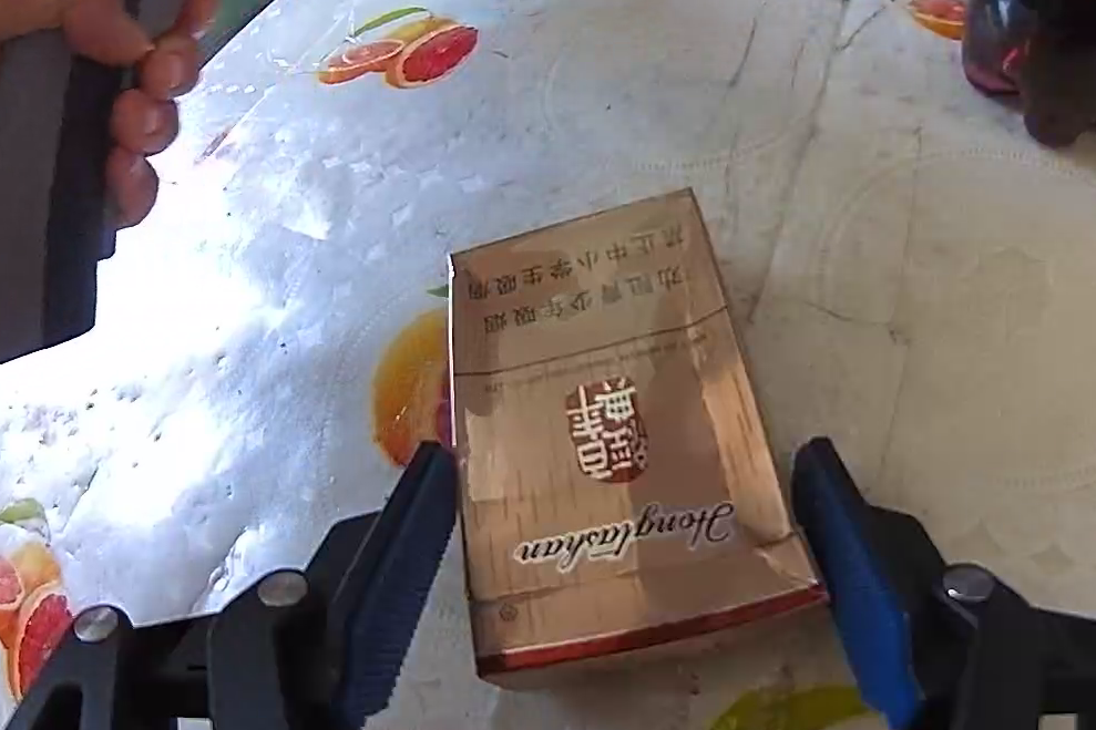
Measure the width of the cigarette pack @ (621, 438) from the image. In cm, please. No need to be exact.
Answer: 5 cm
